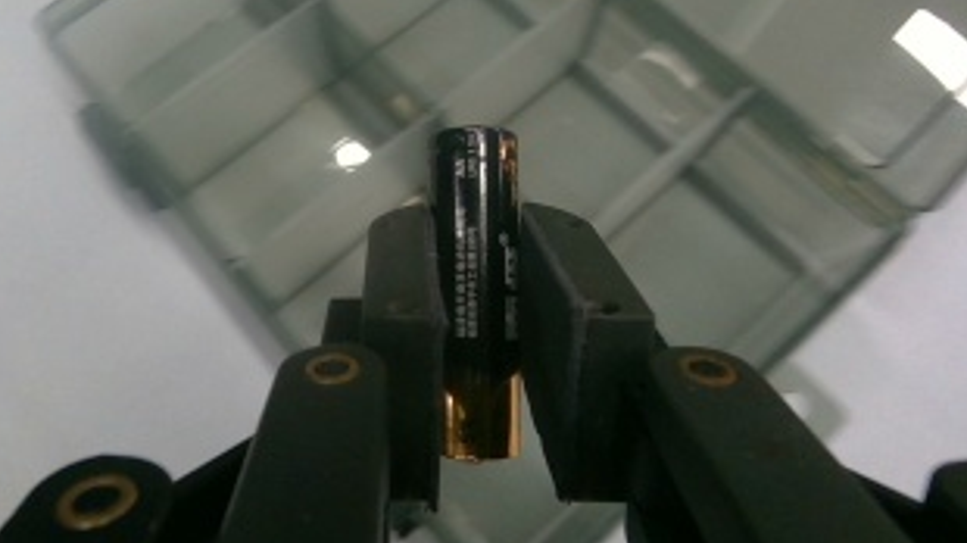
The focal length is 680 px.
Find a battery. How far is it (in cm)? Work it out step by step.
Position in the image: (472, 151)
Edge pixels: (475, 129), (475, 460)
Size in the image = 460 - 129 = 331 px
True size ≈ 4.5 cm
Depth = focal length × true size / size in the image = 680 × 4.5 / 331 = 9.2 cm
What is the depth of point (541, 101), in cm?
21.5
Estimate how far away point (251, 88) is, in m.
0.194
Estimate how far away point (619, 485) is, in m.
0.073
